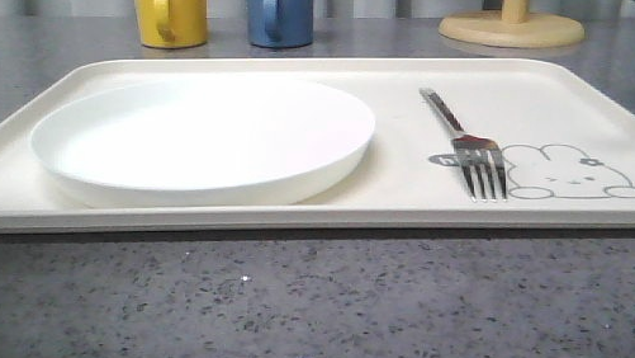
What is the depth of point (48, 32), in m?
0.852
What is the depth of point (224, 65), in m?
0.505
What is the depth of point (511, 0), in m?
0.663
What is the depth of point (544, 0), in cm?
77.2
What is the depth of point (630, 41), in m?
0.782
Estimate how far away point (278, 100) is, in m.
0.424
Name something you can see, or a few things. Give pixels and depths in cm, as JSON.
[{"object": "white round plate", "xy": [89, 145], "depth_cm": 36.4}, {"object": "wooden mug tree stand", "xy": [513, 26], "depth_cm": 66.5}, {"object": "blue enamel mug", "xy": [280, 0], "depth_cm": 59.2}, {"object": "yellow enamel mug", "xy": [171, 1], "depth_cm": 58.8}]
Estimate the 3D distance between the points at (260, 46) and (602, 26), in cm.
49.6
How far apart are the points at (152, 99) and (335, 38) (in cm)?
47.5
